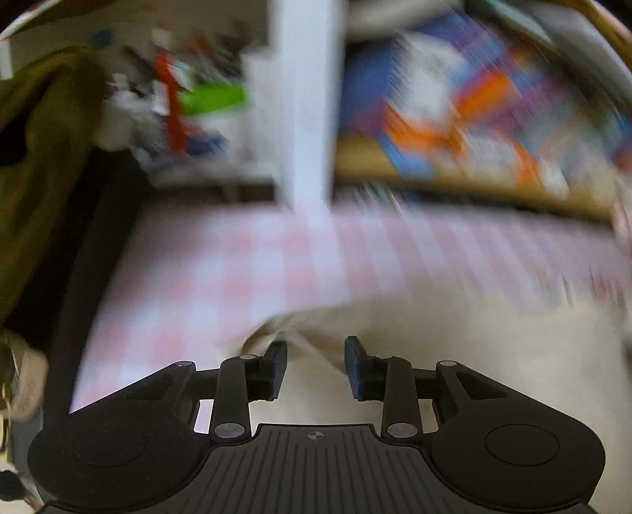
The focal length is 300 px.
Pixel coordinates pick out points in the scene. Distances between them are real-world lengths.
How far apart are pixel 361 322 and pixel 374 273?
5.0 cm

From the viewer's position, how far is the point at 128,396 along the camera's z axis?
6.7cm

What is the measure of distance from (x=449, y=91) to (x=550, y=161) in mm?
248

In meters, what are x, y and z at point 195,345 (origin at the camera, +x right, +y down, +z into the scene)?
(-0.085, 0.053, 0.192)

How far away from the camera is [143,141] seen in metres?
0.295

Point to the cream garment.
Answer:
(454, 356)

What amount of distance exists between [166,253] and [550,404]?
358 millimetres

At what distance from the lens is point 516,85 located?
0.266m

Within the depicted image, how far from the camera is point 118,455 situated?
4.2 cm

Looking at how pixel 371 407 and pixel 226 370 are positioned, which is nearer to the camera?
pixel 226 370

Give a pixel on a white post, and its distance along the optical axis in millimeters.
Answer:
[308,103], 231 millimeters

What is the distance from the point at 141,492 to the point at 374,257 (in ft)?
0.789

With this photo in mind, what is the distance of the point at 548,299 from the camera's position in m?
0.231

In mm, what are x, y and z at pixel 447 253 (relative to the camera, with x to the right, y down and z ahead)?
(127, -17, 265)

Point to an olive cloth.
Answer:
(36,158)

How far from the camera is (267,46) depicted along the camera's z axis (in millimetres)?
246

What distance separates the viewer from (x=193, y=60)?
0.306m

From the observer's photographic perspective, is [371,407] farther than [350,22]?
No

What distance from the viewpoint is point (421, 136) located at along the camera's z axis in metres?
0.269
